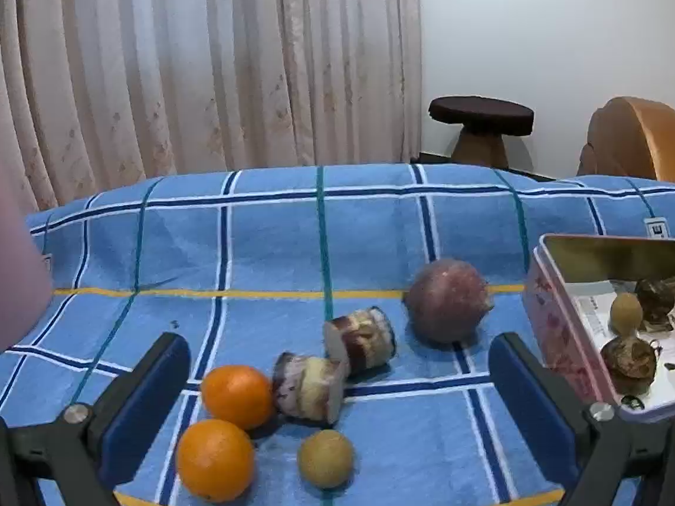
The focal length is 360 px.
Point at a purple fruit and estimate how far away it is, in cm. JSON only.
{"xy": [448, 299], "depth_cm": 19.1}
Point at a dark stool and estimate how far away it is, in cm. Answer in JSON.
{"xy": [484, 118], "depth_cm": 169.8}
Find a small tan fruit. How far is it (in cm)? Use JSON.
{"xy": [326, 456], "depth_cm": 13.2}
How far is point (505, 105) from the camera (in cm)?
185.5
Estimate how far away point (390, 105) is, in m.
2.014
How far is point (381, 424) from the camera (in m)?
0.164
